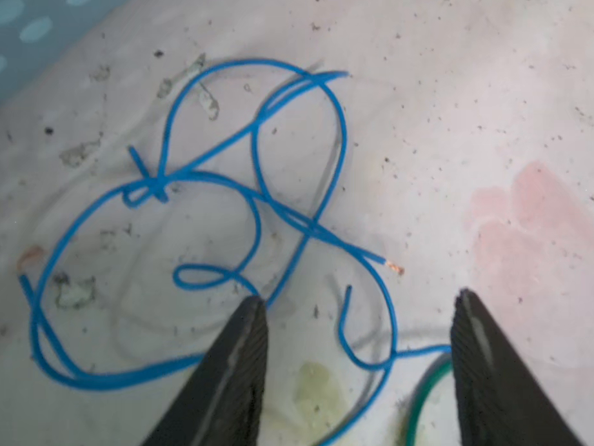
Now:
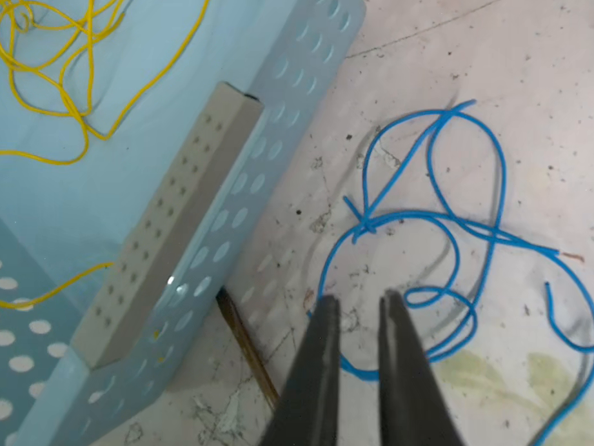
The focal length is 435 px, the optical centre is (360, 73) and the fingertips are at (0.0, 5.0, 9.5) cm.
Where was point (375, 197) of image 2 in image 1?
[176, 150]
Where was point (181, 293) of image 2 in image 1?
out of view
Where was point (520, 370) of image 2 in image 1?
[288, 381]
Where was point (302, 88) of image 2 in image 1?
out of view
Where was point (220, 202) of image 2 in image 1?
out of view
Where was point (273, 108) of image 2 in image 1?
out of view
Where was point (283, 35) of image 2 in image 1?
out of view
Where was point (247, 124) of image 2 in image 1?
out of view
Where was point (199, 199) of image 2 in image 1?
out of view
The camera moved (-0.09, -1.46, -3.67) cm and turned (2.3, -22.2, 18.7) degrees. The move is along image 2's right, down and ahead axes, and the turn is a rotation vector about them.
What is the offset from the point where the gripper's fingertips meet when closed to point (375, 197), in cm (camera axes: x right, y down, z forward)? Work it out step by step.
Same point in image 1: (176, 150)
Lens distortion: small, but non-square pixels can throw off triangulation
Depth ≈ 18.8 cm
Right of the camera ≈ 0.7 cm
Down from the camera ≈ 5.0 cm
From the fingertips = (right, down, depth) - fingertips = (0.7, 5.0, 18.8) - (0.0, 5.0, 9.5) = (0.7, 0.0, 9.3) cm
Is that point where the fingertips would close? no
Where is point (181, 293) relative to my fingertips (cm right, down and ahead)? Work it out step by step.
Same point in image 1: out of view, so can't triangulate
Depth ≈ 16.2 cm
Right of the camera ≈ -6.6 cm
Down from the camera ≈ 7.7 cm
From the fingertips = (right, down, depth) - fingertips = (-6.6, 7.7, 16.2) - (0.0, 5.0, 9.5) = (-6.6, 2.7, 6.7) cm
Is that point where the fingertips would close? no
